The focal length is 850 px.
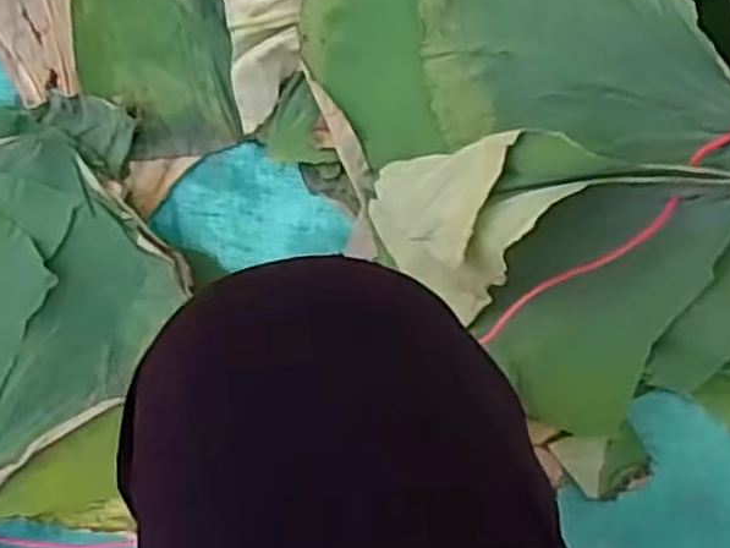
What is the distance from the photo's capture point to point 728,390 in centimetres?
60.6

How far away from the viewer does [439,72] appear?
597mm

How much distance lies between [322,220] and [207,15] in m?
0.18

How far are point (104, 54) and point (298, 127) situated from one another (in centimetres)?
16.5

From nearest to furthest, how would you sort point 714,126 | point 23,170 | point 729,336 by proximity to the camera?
1. point 714,126
2. point 729,336
3. point 23,170

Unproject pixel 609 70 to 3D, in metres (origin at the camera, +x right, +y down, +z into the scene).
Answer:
(0.142, -0.119, 0.496)

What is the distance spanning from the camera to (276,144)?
0.64 m

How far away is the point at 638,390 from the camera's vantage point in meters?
0.60

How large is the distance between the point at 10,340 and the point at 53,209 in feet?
0.33

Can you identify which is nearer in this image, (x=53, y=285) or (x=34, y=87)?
(x=53, y=285)

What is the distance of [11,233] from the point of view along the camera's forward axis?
0.61 metres

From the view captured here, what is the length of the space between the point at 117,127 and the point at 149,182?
0.158 feet

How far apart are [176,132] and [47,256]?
0.14 m

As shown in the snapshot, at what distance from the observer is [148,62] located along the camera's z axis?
65.7cm

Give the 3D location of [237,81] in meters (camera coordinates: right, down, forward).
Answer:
(-0.093, -0.141, 0.619)

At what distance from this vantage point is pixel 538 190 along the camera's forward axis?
0.50 m

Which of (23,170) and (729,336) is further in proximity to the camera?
(23,170)

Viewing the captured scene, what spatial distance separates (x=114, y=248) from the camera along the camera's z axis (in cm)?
61.9

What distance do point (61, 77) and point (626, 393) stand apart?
494mm

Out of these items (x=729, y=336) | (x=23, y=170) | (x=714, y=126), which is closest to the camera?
(x=714, y=126)

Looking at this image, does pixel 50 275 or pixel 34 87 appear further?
pixel 34 87

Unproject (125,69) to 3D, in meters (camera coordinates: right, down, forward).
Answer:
(-0.187, -0.160, 0.658)

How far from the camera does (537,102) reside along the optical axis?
556 millimetres
